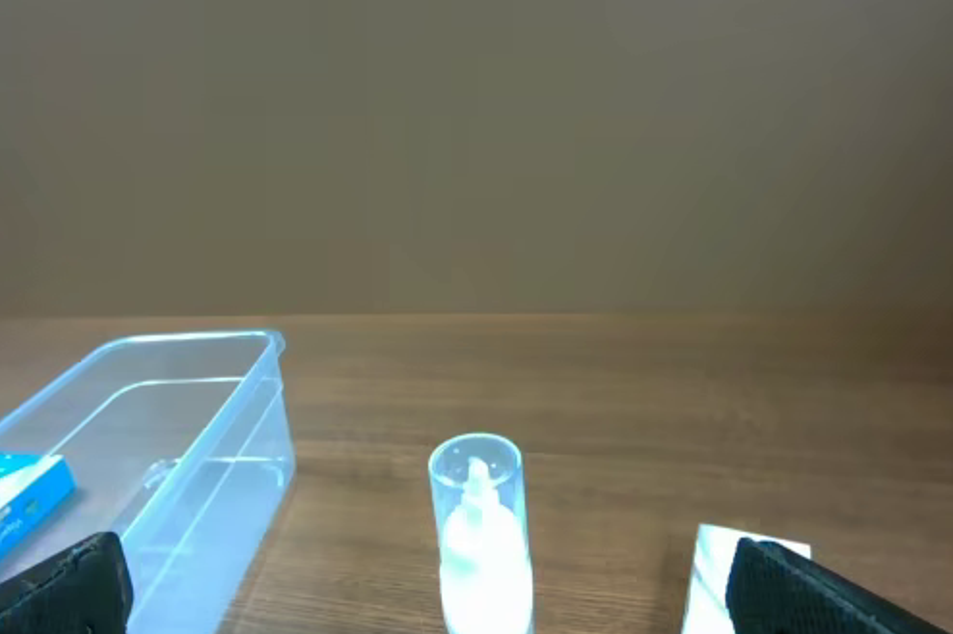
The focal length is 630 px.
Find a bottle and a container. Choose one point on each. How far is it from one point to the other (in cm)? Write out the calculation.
Bottle: at (475, 461), depth ~ 18.2 cm
Container: at (163, 419), depth ~ 42.8 cm
Gap across the image ~ 20.4 cm
Depth gap = 42.8 - 18.2 = 24.6 cm
Distance = sqrt(gap across the image**2 + depth gap**2) = sqrt(20.4**2 + 24.6**2) = 32.0 cm
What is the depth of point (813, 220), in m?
0.521
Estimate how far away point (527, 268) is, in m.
0.598
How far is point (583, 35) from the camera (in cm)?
49.2
